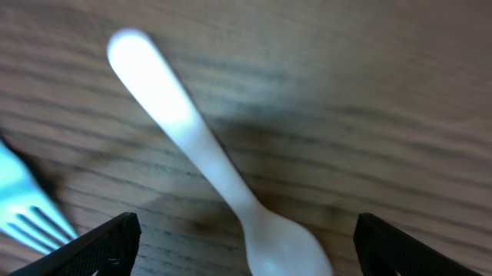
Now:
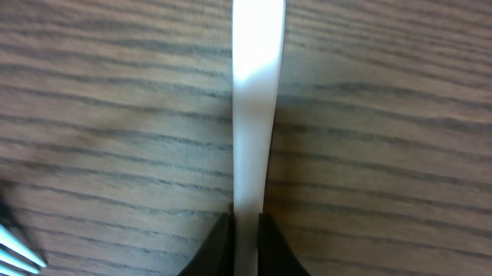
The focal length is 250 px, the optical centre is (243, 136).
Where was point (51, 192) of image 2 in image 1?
[91, 173]
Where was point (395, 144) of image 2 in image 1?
[390, 160]
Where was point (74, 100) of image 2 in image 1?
[122, 95]
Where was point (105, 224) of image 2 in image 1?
[135, 206]
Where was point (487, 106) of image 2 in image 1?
[466, 135]
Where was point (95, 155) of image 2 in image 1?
[134, 144]
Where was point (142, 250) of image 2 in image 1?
[165, 232]
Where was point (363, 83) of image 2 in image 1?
[367, 106]
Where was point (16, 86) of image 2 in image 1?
[74, 78]
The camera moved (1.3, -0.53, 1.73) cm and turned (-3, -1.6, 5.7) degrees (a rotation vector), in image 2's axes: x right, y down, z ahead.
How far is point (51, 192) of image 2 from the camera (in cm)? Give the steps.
In image 1: (91, 173)
Lens distortion: small
Corrected for the turn = (91, 173) rotated by (3, 1.6, -5.7) degrees = (105, 173)
Parallax in x = 105 - 51 = 54 px
Pixels from centre = 105 - 243 = -138 px
Depth = (focal length * move right - pixels from centre * move ahead) / parallax = (250 * 1.3 - (-138) * 1.73) / 54 = (325 - (-238.74)) / 54 = 563.74 / 54 = 10.4 cm
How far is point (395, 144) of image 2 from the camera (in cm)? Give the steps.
In image 1: (390, 160)
Lens distortion: small
Corrected for the turn = (390, 160) rotated by (3, 1.6, -5.7) degrees = (400, 132)
Parallax in y = 132 - 144 = -12 px
Pixels from centre = 132 - 136 = -4 px
Depth = (focal length * move down - pixels from centre * move ahead) / parallax = (250 * (-0.53) - (-4) * 1.73) / (-12) = (-132.5 - (-6.92)) / (-12) = -125.58 / (-12) = 10.5 cm
